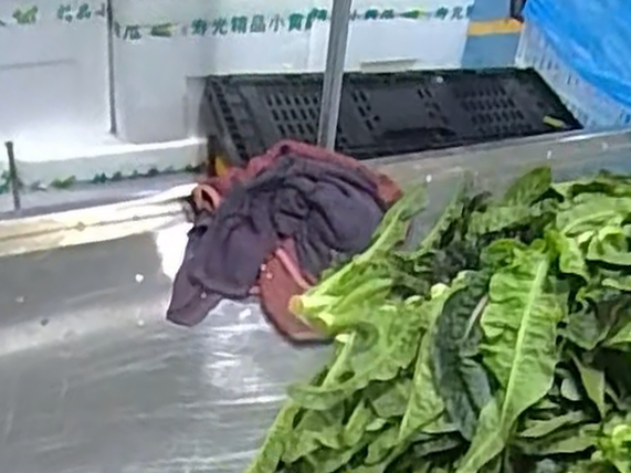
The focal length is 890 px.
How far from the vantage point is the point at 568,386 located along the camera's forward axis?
0.461m

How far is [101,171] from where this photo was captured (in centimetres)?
139.0

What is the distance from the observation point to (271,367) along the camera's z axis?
75.2 cm

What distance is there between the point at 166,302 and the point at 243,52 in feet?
2.108

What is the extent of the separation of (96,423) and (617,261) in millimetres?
409

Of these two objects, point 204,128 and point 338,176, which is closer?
point 338,176

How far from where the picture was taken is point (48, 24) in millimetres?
1293

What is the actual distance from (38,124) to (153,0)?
261 mm

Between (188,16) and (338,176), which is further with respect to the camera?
(188,16)

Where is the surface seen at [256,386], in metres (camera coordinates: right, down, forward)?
(-0.048, 0.123, 0.729)

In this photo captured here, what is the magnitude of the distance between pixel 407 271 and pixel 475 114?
0.829 metres

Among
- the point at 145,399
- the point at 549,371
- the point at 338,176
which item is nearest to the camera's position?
the point at 549,371

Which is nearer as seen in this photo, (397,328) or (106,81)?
(397,328)

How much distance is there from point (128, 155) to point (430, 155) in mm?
553

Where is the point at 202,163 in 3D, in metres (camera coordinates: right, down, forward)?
(-0.183, -0.120, 1.447)

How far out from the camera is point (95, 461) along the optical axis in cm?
65.0

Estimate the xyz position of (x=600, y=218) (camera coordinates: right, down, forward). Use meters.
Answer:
(0.194, -0.012, 0.599)

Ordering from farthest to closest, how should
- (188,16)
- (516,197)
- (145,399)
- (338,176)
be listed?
(188,16), (338,176), (145,399), (516,197)

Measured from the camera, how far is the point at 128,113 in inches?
55.09

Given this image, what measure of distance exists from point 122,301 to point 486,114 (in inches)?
31.80

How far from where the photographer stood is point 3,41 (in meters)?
1.274

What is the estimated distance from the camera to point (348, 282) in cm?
67.3

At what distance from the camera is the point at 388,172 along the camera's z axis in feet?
3.328
